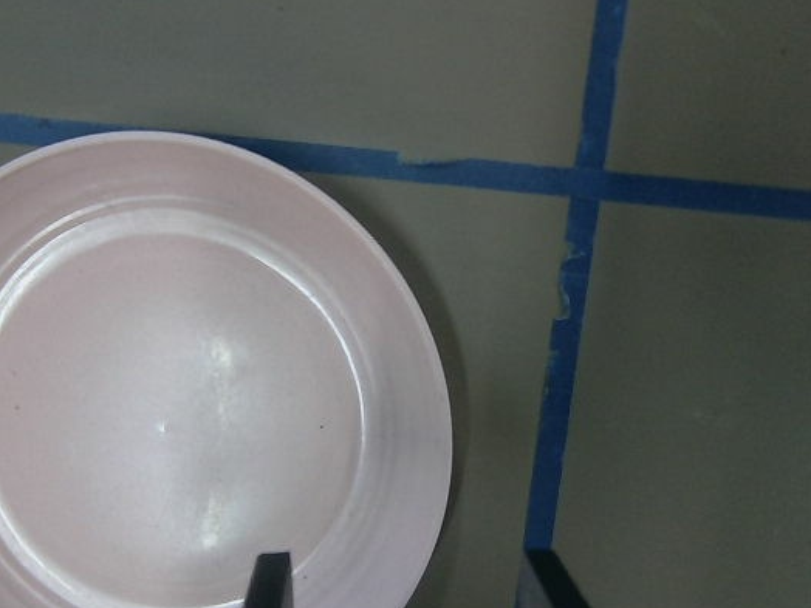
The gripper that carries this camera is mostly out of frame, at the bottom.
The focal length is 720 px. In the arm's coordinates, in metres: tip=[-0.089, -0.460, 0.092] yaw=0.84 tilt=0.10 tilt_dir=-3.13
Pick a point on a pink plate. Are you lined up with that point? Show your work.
Pink plate: at (150, 368)
Where the gripper would land: (404, 490)
Gap right in the picture ≈ -0.090 m
Gap up in the picture ≈ 0.043 m
Picture right, in the arm's axes = (cos(yaw), sin(yaw)) = (cos(0.84), sin(0.84)) = (0.667, 0.745)
Picture up, in the arm's axes = (-sin(yaw), cos(yaw)) = (-0.745, 0.667)
Move = gap right × picture right + gap up × picture up = -0.090 × (0.667, 0.745) + 0.043 × (-0.745, 0.667) = (-0.092, -0.038) m
Goal = tip + move = (-0.089, -0.460) + (-0.092, -0.038) = (-0.181, -0.498) m
Distance to move = √((-0.092)² + (-0.038)²) = 0.100 m
Lined up (within 0.02 m)? 0.100 ≥ 0.02, so no
